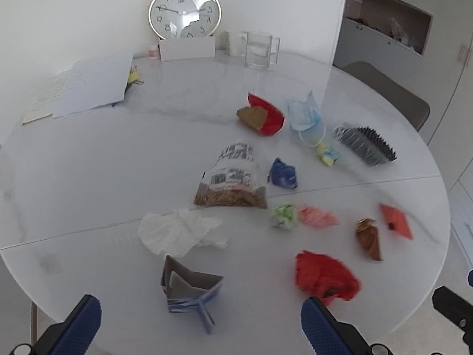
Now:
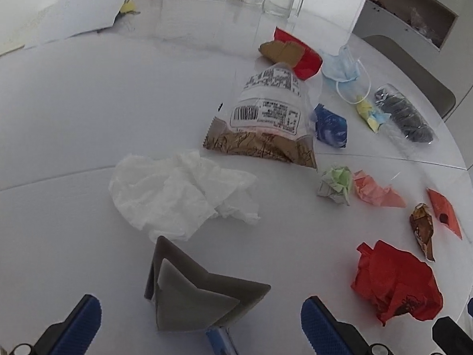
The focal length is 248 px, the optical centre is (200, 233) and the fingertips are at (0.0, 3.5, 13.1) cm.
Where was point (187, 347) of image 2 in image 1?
[186, 320]
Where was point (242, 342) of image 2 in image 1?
[217, 315]
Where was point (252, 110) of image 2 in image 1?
[222, 177]
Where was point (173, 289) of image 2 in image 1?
[177, 288]
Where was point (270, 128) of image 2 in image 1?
[235, 186]
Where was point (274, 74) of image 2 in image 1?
[235, 148]
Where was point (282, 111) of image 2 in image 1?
[241, 174]
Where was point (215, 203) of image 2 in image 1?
[198, 238]
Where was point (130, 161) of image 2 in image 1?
[149, 217]
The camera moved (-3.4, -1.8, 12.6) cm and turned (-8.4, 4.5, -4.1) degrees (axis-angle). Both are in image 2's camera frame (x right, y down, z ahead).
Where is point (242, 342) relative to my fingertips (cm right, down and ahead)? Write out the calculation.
Same point in image 1: (217, 315)
Lens distortion: noticeable, but triangulation still works here
With the camera's turn undone = (217, 315) rotated by (8.4, -4.5, 4.1) degrees = (193, 276)
Shift in y = 276 − 342 = -66 px
Pixels from centre = 276 − 233 = 43 px
Depth = (focal length × move down − pixels from centre × move ahead) ÷ shift = (248 × (-1.8) − 43 × 12.6) ÷ (-66) = (-446.4 − 541.8) ÷ (-66) = -988.2 ÷ (-66) = 15.0 cm
Right of the camera ≈ 2.7 cm
Down from the camera ≈ 7.2 cm
Offset = (right, down, depth) − fingertips = (2.7, 7.2, 15.0) − (0.0, 3.5, 13.1) = (2.7, 3.7, 1.9) cm
Between the fingers? no
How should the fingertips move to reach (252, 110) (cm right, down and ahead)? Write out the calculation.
Same point in image 1: (222, 177)
Lens distortion: too large to triangulate
Estimated depth ≈ 19.0 cm
Right of the camera ≈ 4.4 cm
Down from the camera ≈ -10.5 cm
Offset = (right, down, depth) − fingertips = (4.4, -10.5, 19.0) − (0.0, 3.5, 13.1) = (4.4, -14.0, 5.9) cm
Between the fingers? no
